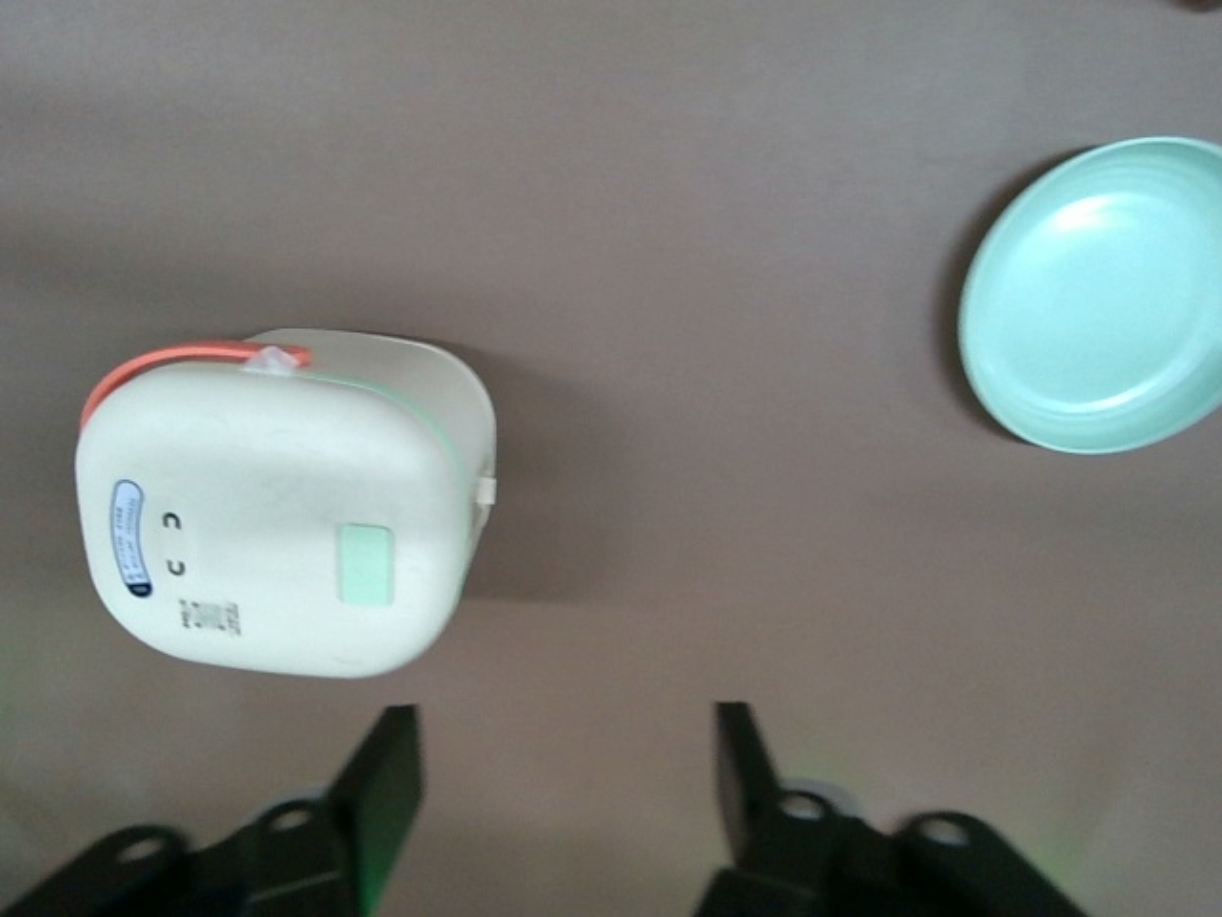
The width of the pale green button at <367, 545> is 2.5 centimeters.
